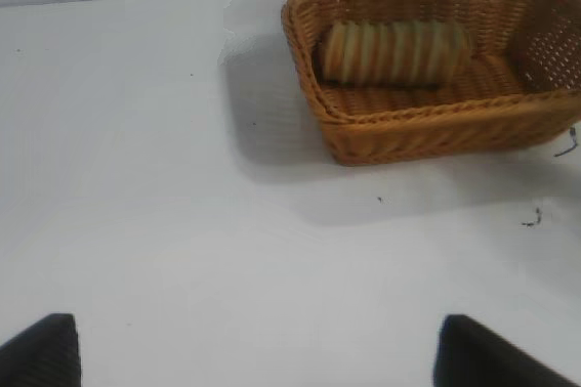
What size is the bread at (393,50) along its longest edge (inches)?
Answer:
About 5.4 inches
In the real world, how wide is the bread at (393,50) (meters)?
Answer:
About 0.056 meters
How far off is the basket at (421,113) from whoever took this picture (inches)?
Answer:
About 14.9 inches
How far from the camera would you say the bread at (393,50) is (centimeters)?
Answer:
About 46.5 centimeters
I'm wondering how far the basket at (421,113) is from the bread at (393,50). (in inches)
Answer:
About 4.5 inches
